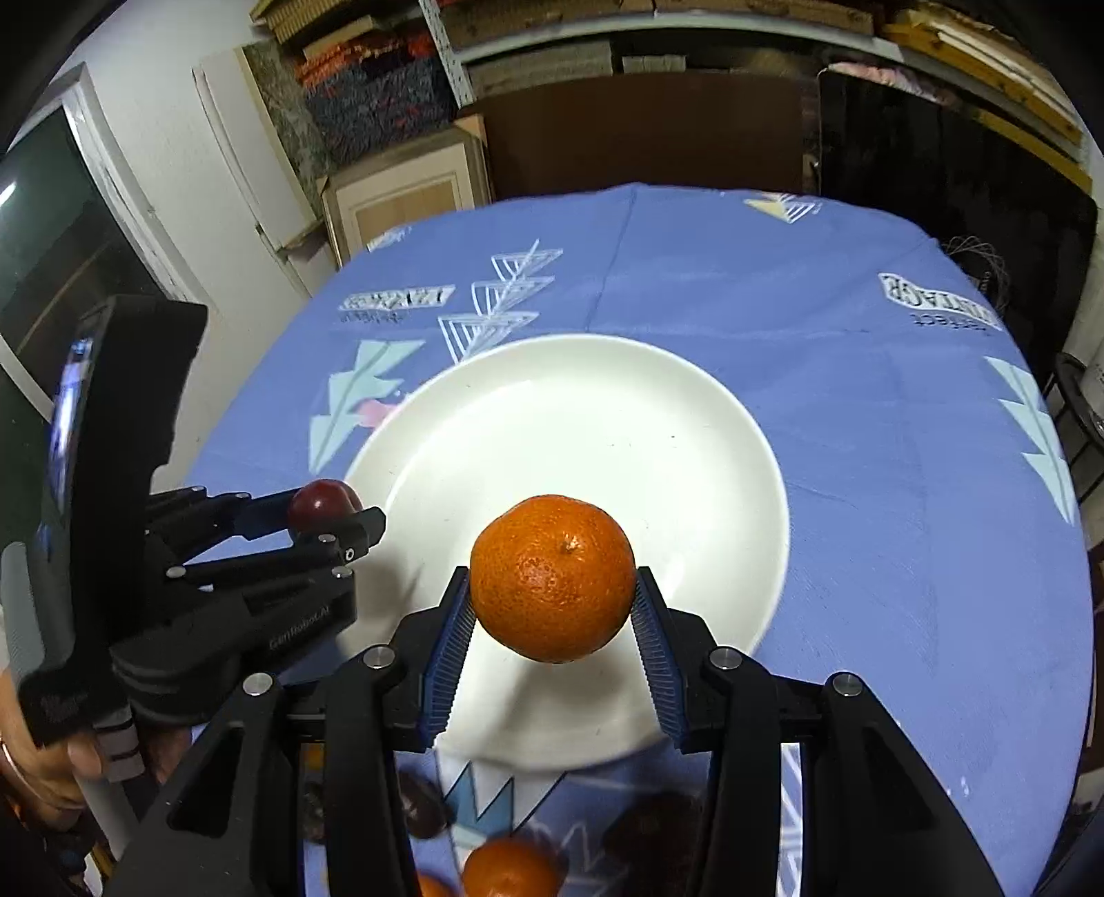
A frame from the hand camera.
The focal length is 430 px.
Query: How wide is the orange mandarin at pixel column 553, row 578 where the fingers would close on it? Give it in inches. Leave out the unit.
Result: 1.7
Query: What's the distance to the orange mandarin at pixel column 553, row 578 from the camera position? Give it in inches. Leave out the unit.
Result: 3.9
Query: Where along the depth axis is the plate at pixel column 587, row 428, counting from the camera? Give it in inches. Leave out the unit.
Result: 10.5
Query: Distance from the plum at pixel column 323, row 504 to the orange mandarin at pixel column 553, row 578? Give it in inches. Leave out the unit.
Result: 4.9
